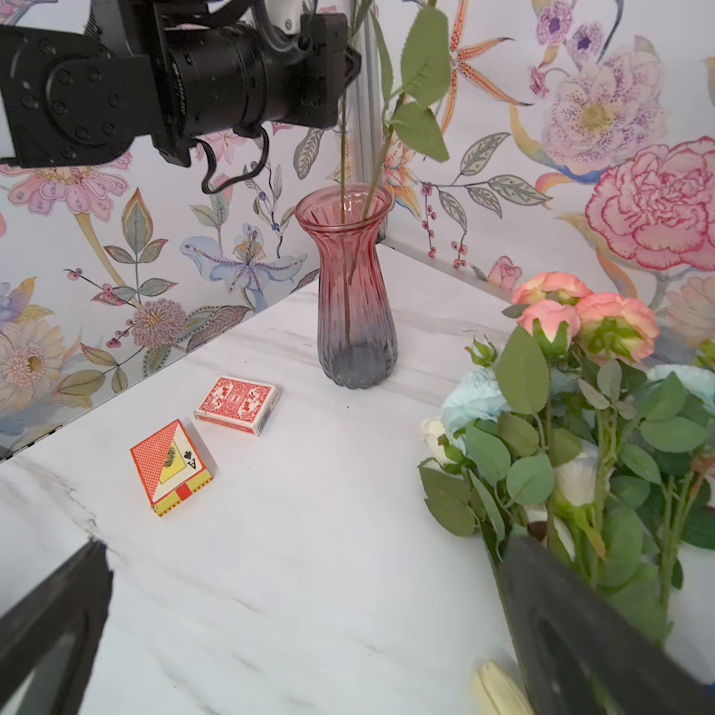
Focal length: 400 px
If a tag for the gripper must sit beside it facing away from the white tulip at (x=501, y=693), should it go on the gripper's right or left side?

Left.

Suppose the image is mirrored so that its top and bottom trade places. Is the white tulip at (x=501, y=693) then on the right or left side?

Right.

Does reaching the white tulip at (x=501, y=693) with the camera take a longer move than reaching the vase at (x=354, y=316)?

No.

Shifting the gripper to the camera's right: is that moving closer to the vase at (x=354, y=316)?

Yes.

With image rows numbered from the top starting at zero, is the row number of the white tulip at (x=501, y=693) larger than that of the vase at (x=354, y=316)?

Yes.

